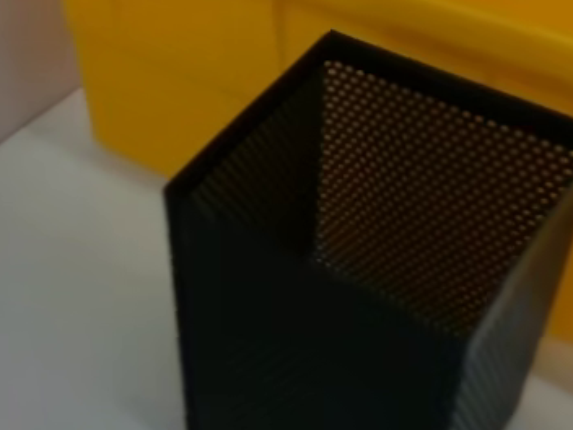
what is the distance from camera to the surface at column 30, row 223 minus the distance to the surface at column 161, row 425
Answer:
It's 5.9 cm deeper.
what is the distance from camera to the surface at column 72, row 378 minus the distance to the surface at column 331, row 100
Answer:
It's 4.3 cm deeper.
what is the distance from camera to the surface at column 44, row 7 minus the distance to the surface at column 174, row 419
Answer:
It's 6.0 cm deeper.
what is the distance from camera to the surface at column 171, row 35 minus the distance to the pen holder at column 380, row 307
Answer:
It's 11.7 cm deeper.
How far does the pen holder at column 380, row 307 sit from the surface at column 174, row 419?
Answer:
Straight line: 12.9 cm.
